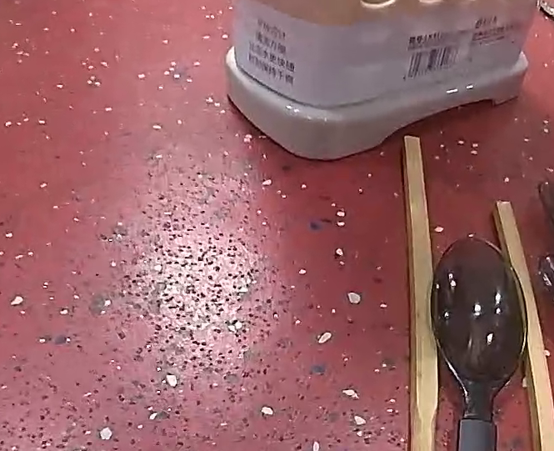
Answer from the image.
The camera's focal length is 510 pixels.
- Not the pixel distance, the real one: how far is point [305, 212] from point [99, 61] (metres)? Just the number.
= 0.144
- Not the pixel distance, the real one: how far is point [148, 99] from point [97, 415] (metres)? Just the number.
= 0.143
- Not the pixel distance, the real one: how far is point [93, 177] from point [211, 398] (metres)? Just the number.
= 0.100
